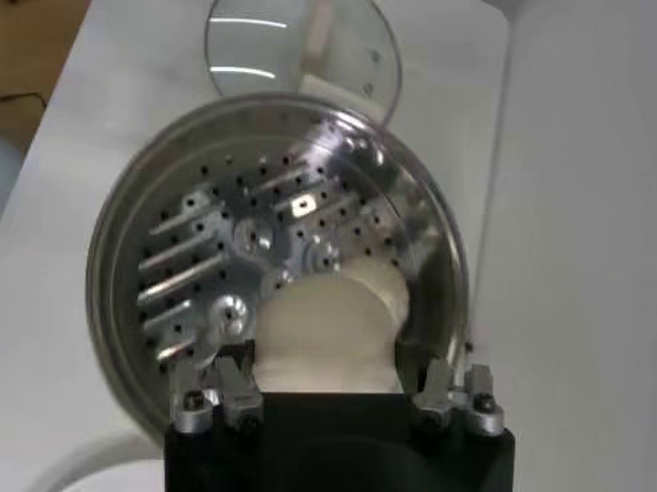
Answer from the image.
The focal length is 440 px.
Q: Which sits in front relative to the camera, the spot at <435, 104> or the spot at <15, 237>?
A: the spot at <15, 237>
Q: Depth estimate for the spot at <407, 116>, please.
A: 62.4 cm
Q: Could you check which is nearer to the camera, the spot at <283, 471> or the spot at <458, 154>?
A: the spot at <283, 471>
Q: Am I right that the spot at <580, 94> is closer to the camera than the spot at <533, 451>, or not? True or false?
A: false
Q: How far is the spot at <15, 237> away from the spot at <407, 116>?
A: 51.1 cm
